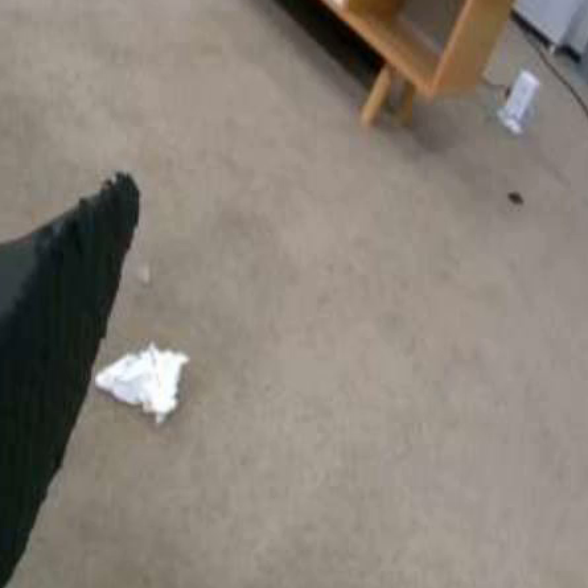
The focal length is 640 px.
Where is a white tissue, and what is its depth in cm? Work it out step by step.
Position in the image: (146, 381)
Opposite edges: (117, 359), (179, 392)
Span in pixels = sqrt((179 - 117)**2 + (392 - 359)**2) = 70 px
True span ~ 7.7 cm
Depth = focal length * true span / span in pixels = 640 * 7.7 / 70 = 70.4 cm
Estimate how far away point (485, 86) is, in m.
2.530
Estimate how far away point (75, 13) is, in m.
1.262
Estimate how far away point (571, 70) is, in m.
3.813
